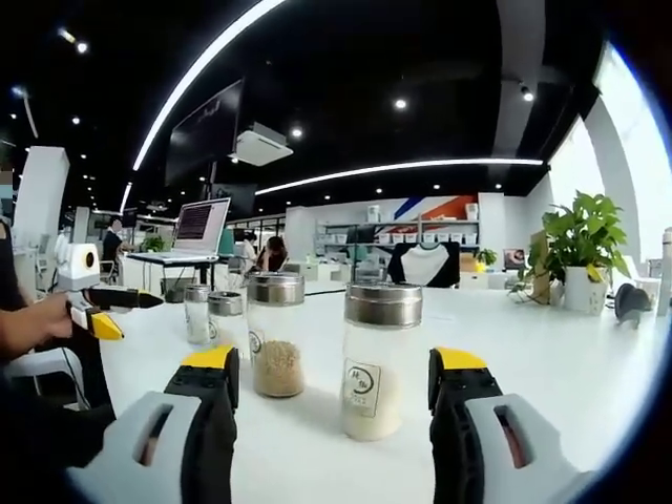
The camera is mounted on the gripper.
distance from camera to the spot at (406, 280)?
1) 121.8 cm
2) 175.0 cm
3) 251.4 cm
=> 1
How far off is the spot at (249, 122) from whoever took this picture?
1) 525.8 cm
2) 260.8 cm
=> 2
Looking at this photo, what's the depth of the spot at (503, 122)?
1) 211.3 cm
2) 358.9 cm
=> 1
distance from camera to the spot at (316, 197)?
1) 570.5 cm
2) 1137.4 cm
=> 1
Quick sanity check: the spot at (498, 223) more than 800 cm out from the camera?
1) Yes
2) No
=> 2
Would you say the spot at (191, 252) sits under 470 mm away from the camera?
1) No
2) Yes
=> 1
